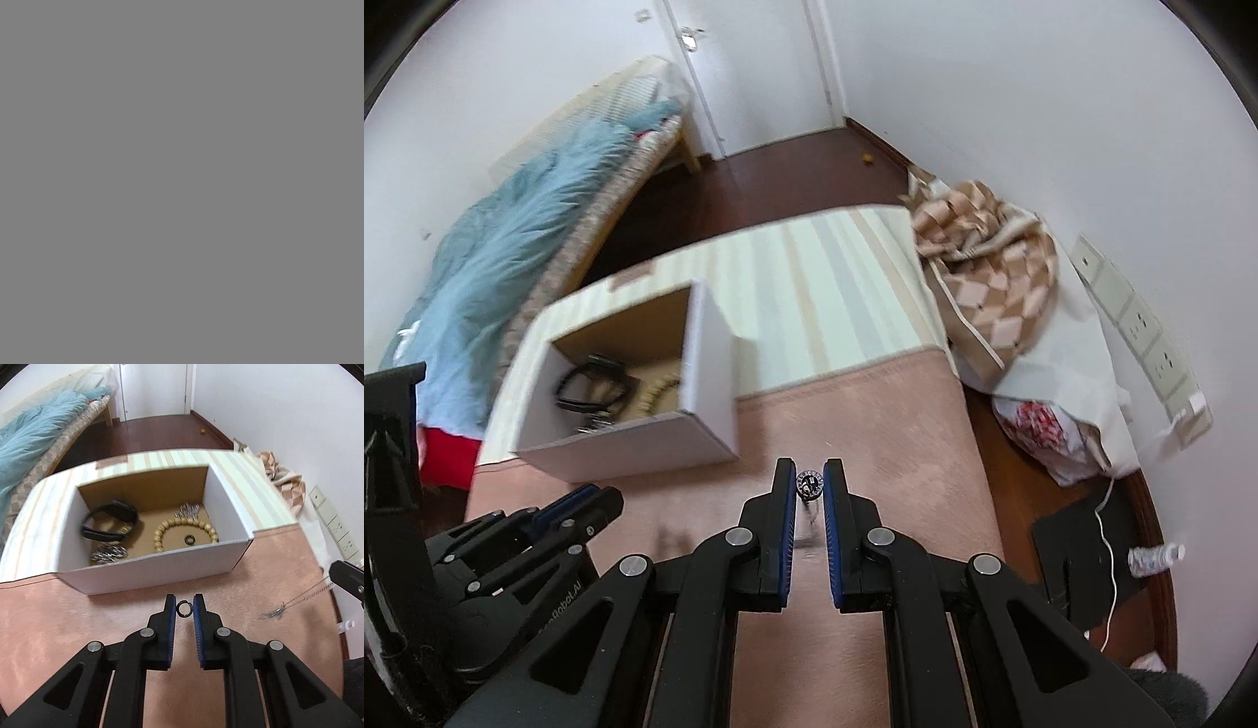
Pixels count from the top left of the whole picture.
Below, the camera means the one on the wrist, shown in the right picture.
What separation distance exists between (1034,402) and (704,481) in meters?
0.512

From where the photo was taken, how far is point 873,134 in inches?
60.24

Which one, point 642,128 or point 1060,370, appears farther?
point 642,128

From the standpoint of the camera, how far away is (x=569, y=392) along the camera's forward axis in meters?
0.275

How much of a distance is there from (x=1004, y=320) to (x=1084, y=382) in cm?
18.7

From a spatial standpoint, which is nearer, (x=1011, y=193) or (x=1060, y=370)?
(x=1060, y=370)

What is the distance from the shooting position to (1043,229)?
49.4cm

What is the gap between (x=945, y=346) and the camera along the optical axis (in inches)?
10.29

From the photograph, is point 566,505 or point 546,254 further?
point 546,254

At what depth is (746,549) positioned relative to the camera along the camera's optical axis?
2.80 inches

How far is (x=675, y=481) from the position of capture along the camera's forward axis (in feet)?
0.763

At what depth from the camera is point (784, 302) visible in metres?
0.313

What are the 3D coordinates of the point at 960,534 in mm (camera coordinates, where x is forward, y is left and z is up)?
(176, -90, -91)

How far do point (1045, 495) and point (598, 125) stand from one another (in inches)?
80.39

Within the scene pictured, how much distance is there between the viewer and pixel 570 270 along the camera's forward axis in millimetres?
624

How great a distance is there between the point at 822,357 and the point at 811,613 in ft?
0.602

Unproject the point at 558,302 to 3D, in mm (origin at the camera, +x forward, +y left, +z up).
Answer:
(440, 403, 125)
